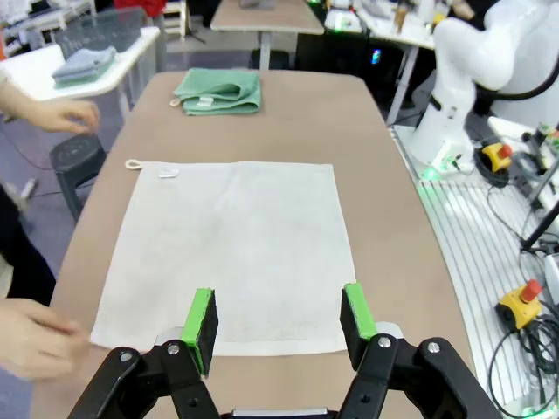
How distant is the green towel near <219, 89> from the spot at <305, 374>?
approximately 61.3 centimetres

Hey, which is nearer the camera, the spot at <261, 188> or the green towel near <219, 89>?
the spot at <261, 188>

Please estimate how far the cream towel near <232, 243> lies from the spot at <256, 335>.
approximately 14.1 centimetres

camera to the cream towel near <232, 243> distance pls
approximately 45.5 centimetres

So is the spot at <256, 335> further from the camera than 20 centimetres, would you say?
yes

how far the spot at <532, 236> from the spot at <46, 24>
approximately 396.3 centimetres

